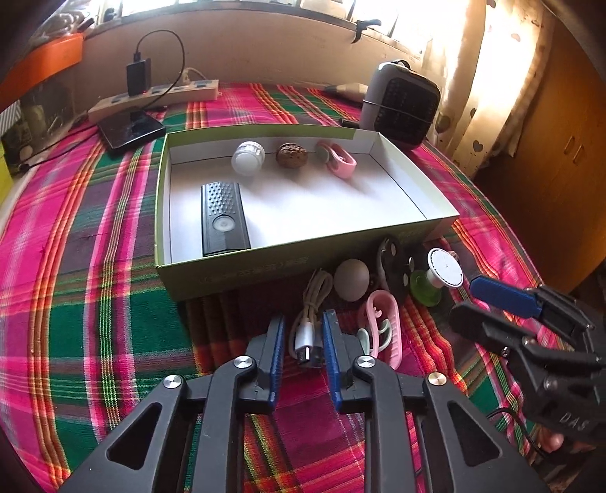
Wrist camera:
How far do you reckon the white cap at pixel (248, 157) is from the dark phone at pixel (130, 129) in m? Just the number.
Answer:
0.198
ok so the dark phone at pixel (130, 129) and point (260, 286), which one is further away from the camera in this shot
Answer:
dark phone at pixel (130, 129)
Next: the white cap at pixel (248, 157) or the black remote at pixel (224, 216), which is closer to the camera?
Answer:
black remote
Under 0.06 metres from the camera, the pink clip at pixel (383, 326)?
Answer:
nope
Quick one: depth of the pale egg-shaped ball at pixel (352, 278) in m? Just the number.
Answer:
0.133
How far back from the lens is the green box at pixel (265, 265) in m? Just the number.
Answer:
0.122
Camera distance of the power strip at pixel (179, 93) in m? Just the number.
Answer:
0.277
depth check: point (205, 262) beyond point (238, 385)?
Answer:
yep
